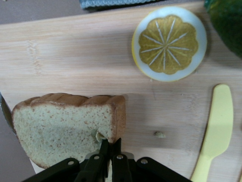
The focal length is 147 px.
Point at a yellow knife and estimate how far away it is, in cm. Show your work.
Location: (213, 132)
Opposite edges: (205, 132), (230, 138)
Size in pixels = √((230 − 205)² + (138 − 132)²) = 26 px
True size ≈ 2.3 cm
Depth = focal length × true size / size in pixels = 147 × 2.3 / 26 = 13.0 cm
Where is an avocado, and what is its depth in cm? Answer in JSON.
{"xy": [227, 23], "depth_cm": 7.2}
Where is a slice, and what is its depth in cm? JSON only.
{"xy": [60, 125], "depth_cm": 15.2}
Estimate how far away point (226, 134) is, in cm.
13.8
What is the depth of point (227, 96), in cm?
12.4
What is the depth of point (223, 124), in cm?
13.5
